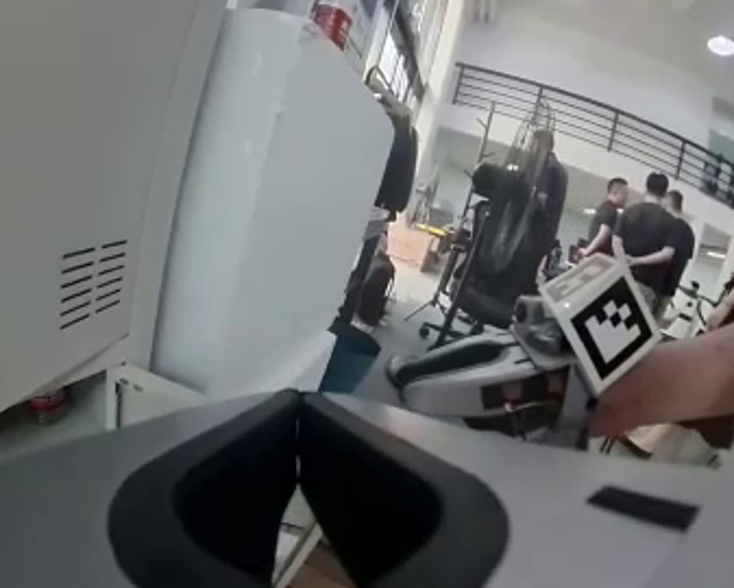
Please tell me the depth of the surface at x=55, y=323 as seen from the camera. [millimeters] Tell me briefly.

The camera sees the surface at x=55, y=323 at a depth of 163 millimeters.

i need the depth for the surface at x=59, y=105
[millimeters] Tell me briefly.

The camera is separated from the surface at x=59, y=105 by 106 millimeters.

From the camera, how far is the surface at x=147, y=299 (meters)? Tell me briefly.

The surface at x=147, y=299 lies at roughly 0.266 meters from the camera.

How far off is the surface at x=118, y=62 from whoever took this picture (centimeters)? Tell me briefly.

The surface at x=118, y=62 has a depth from the camera of 12.9 centimeters.

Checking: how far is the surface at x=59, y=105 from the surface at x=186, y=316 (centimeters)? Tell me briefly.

As the crow flies, the surface at x=59, y=105 to the surface at x=186, y=316 is 25.1 centimeters.

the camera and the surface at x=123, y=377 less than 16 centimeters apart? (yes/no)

No

